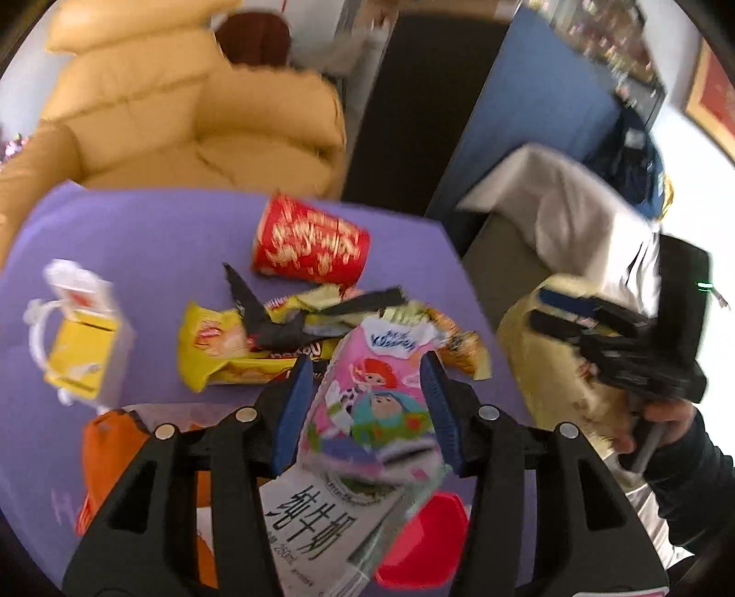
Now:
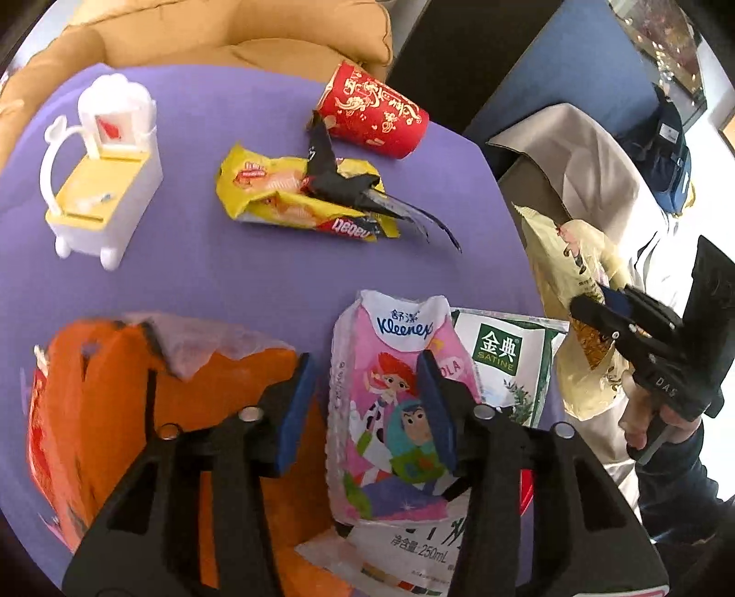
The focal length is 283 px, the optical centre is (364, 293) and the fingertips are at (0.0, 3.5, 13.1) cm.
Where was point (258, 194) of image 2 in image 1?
[215, 365]
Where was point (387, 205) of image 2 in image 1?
[326, 331]
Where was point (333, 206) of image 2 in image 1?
[282, 361]
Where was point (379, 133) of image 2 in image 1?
[317, 275]
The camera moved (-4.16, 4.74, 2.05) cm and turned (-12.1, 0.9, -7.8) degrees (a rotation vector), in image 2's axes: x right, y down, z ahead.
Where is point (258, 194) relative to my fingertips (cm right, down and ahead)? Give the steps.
Same point in image 1: (215, 365)
Lens distortion: too large to triangulate
Depth by eye ≈ 12.4 cm
Right of the camera ≈ -5.1 cm
Down from the camera ≈ -4.8 cm
Offset = (right, down, depth) − fingertips = (-5.1, -4.8, 12.4) − (0.0, 3.5, 13.1) = (-5.1, -8.3, -0.7) cm
If I closed now, would that point be between the fingertips? no
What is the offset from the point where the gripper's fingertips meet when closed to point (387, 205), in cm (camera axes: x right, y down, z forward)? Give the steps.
Same point in image 1: (326, 331)
Lens distortion: small
With the camera's turn undone = (326, 331) rotated by (12.1, -0.9, 7.8) degrees = (321, 265)
Shift in x = 321 − 387 = -66 px
Pixels from centre = 321 − 364 = -43 px
Depth = (focal length × move right − pixels from centre × move ahead) ÷ shift = (283 × (-4.16) − (-43) × 2.05) ÷ (-66) = (-1177.28 − (-88.15)) ÷ (-66) = -1089.13 ÷ (-66) = 16.5 cm
Right of the camera ≈ 1.4 cm
Down from the camera ≈ -5.3 cm
Offset = (right, down, depth) − fingertips = (1.4, -5.3, 16.5) − (0.0, 3.5, 13.1) = (1.4, -8.8, 3.4) cm
If I closed now, would that point be between the fingertips? no
